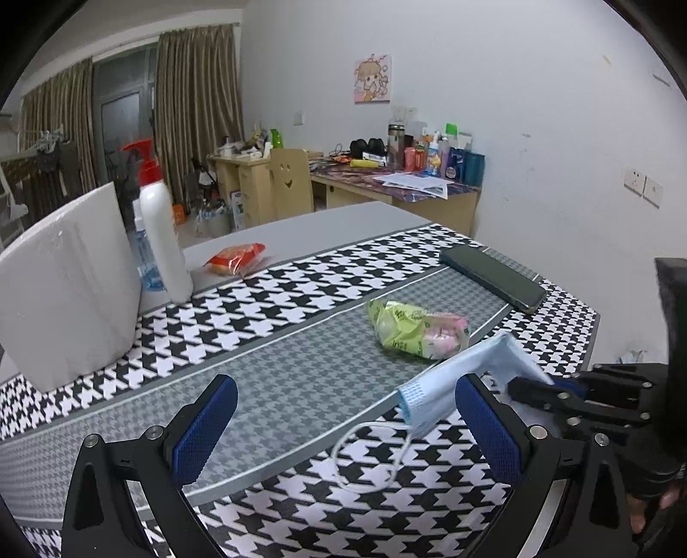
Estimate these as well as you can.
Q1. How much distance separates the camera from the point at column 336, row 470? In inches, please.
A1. 5.7

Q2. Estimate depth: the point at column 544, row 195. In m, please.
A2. 0.748

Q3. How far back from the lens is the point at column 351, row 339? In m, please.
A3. 0.242

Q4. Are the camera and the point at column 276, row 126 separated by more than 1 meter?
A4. Yes

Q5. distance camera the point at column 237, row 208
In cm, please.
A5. 225.7

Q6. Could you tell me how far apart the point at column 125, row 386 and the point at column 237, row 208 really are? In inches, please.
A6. 95.5

